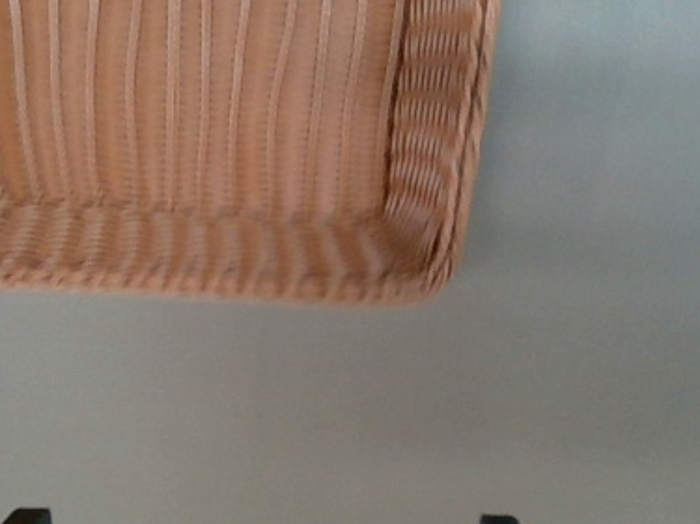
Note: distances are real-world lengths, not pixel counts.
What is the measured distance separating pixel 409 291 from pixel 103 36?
234 millimetres

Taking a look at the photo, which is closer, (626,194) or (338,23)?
(338,23)

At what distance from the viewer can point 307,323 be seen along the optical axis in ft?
1.64

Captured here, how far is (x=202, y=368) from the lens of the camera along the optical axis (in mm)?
500

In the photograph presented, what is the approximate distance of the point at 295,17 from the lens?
1.409 feet

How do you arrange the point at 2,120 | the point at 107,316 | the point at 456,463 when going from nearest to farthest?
1. the point at 2,120
2. the point at 107,316
3. the point at 456,463

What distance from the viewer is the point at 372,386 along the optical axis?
0.53 m

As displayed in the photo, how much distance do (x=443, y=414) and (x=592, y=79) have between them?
0.840 ft

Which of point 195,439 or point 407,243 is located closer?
point 407,243

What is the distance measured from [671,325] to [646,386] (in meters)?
0.05

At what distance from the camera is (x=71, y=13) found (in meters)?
0.41

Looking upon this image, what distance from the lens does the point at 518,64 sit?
464mm

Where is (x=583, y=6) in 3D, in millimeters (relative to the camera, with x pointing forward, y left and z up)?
(458, -144, 158)

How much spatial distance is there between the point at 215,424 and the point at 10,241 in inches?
7.60

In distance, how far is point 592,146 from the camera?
0.49 metres

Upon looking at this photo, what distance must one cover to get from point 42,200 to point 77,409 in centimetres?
15.2

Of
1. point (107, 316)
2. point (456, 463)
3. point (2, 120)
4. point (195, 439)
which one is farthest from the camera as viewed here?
point (456, 463)

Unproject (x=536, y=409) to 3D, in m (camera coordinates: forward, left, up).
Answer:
(0.552, -0.141, -0.112)

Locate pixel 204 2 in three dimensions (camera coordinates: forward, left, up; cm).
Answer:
(41.7, 8.4, 15.0)

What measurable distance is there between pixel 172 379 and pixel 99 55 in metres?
0.22

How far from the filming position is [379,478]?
0.55 meters

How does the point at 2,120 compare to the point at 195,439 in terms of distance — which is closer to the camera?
the point at 2,120

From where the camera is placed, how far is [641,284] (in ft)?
1.74
